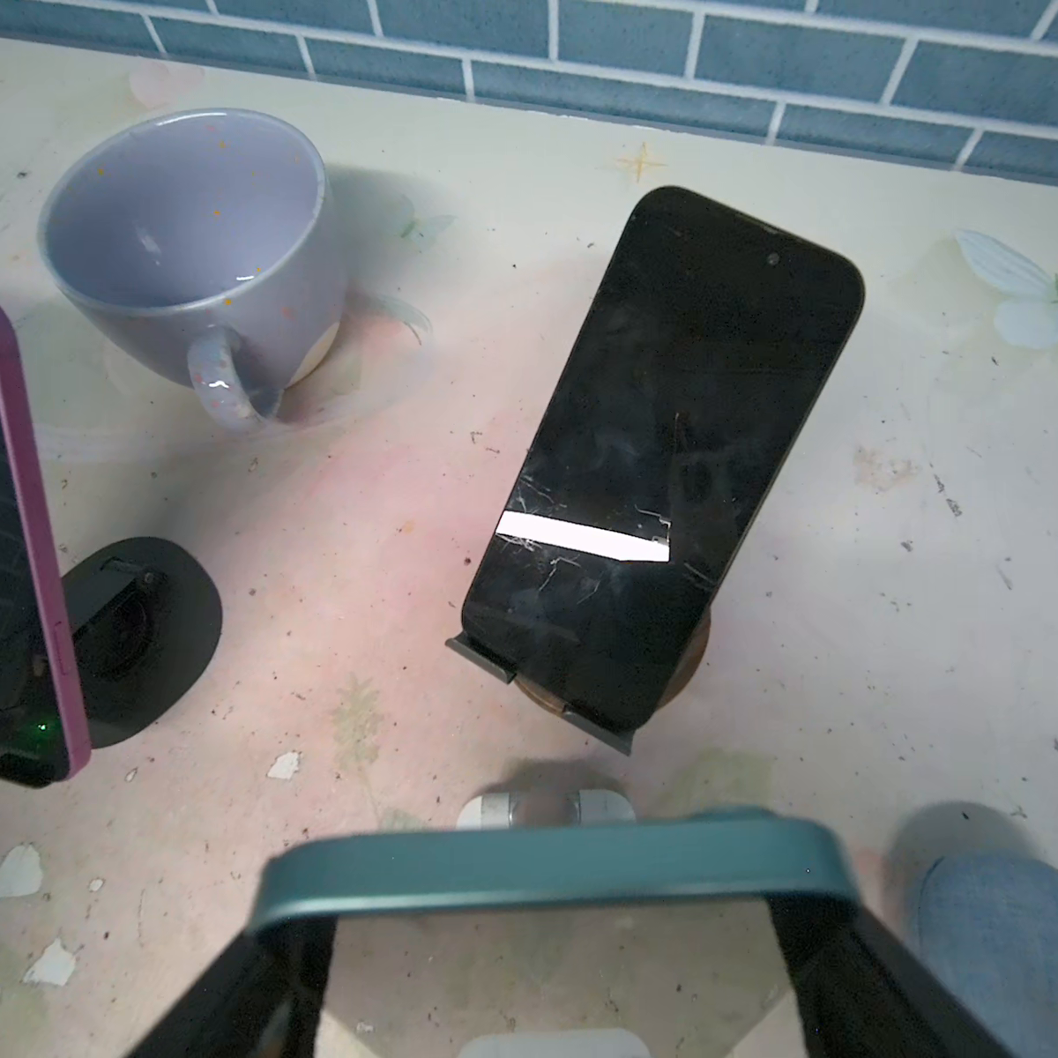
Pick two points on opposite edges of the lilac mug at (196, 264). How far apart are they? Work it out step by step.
Real size ≈ 12.0 cm
Endpoints: (120, 348), (309, 140)
Size in pixels = √((309 − 120)² + (348 − 140)²) = 281 px
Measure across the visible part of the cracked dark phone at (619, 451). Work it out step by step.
Real size ≈ 7.1 cm
Endpoints: (543, 416), (757, 515)
Size in pixels = √((757 − 543)² + (515 − 416)²) = 236 px
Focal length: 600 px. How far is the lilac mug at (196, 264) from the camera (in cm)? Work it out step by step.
Depth = focal length × real size ÷ size in pixels = 600 × 12.0 ÷ 281 = 25.6 cm
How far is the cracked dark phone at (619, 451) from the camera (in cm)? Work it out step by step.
Depth = focal length × real size ÷ size in pixels = 600 × 7.1 ÷ 236 = 18.1 cm
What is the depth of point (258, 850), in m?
0.224
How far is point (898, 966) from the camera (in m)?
0.070
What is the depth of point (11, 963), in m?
0.211
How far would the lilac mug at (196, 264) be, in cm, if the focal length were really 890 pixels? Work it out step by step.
Depth = focal length × real size ÷ size in pixels = 890 × 12.0 ÷ 281 = 38.0 cm
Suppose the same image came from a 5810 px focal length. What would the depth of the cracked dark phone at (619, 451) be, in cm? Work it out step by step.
Depth = focal length × real size ÷ size in pixels = 5810 × 7.1 ÷ 236 = 174.8 cm
